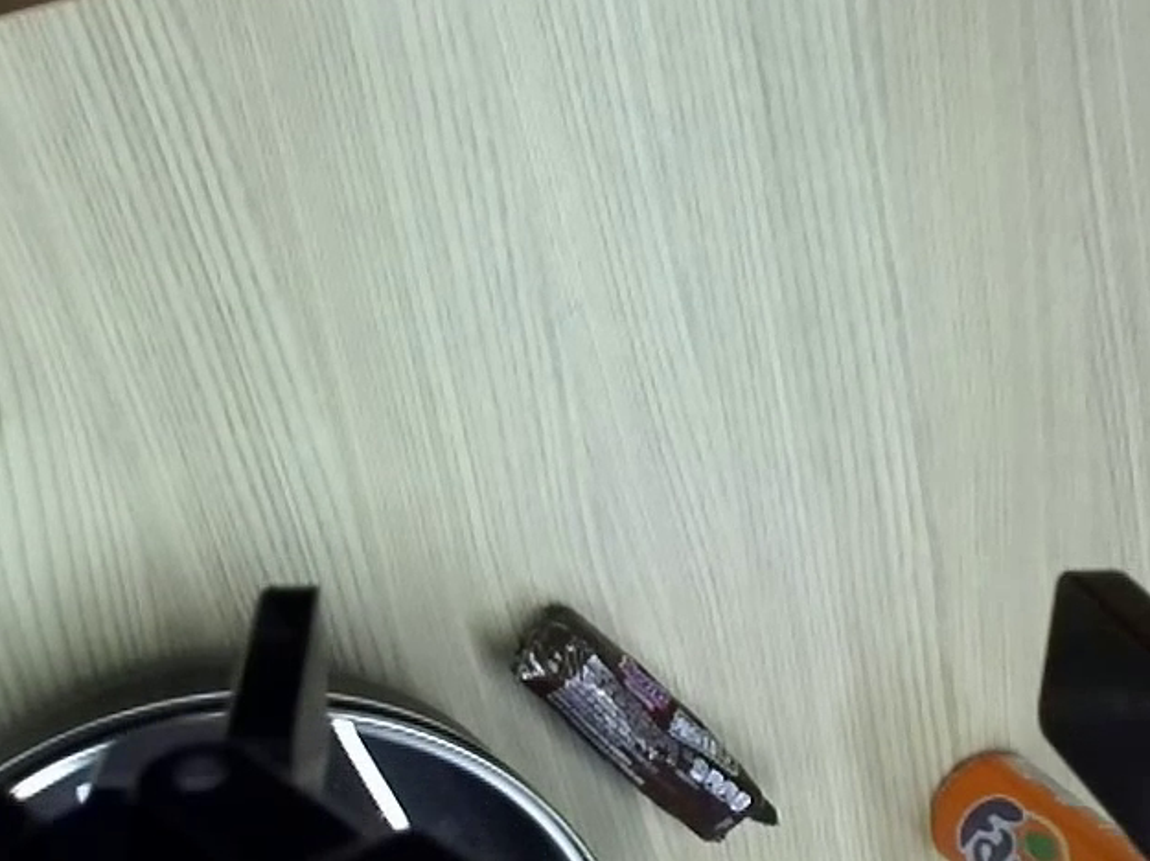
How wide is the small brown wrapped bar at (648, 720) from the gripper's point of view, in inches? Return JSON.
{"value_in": 1.4}
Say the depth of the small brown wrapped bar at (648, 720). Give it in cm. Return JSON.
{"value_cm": 51.3}
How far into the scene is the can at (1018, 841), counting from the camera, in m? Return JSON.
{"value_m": 0.545}
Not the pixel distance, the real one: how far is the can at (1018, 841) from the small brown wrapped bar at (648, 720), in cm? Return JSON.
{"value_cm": 16.8}
